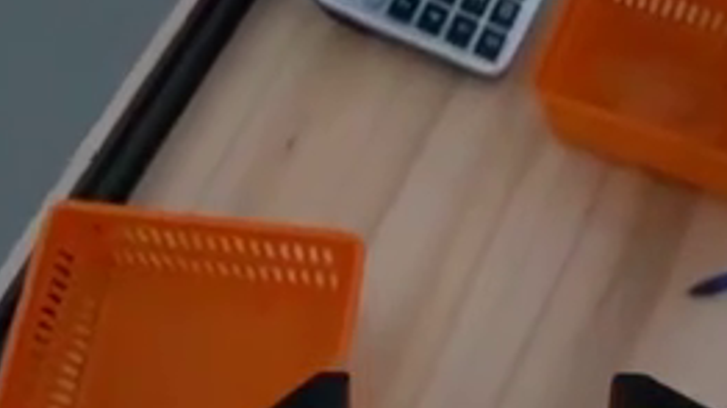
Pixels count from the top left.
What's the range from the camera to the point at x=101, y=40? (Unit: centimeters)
150.9 cm
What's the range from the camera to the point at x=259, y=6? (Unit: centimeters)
53.3 cm
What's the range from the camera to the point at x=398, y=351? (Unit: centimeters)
44.2 cm
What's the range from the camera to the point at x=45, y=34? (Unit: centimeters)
152.0 cm
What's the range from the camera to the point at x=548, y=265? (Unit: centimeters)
45.3 cm
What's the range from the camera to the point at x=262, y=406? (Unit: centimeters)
43.5 cm
